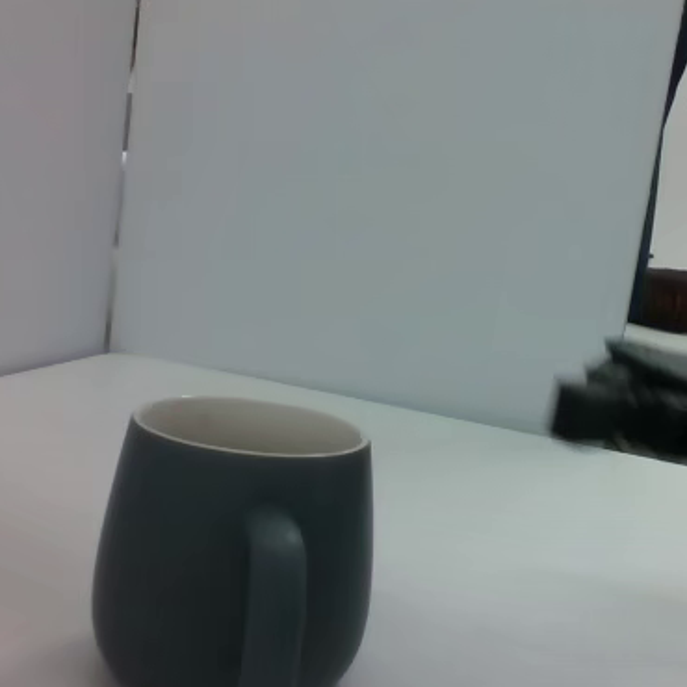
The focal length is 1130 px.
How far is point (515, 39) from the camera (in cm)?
86.1
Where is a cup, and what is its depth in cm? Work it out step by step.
Position in the image: (231, 576)
Endpoints: (101, 539), (369, 580)
Size in pixels = sqrt((369 - 101)**2 + (580 - 539)**2) = 271 px
Real size ~ 9.9 cm
Depth = focal length * real size / size in pixels = 1130 * 9.9 / 271 = 41.3 cm
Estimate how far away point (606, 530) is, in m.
0.682
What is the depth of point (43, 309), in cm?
86.7
